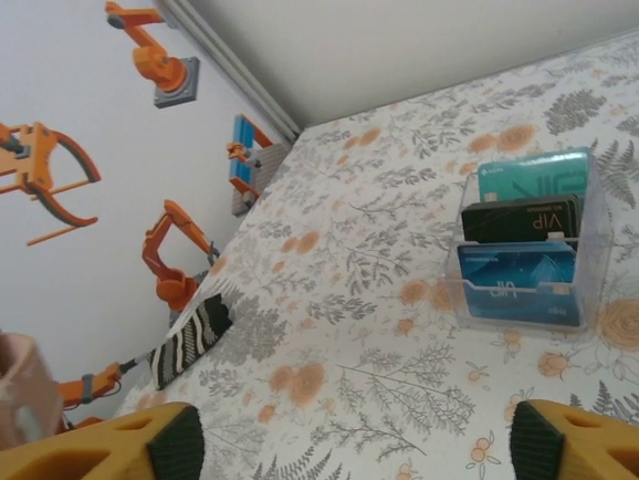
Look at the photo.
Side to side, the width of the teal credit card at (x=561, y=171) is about 32 mm.
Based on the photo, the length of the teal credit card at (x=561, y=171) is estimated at 85 mm.
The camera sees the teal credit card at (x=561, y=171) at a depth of 319 mm.
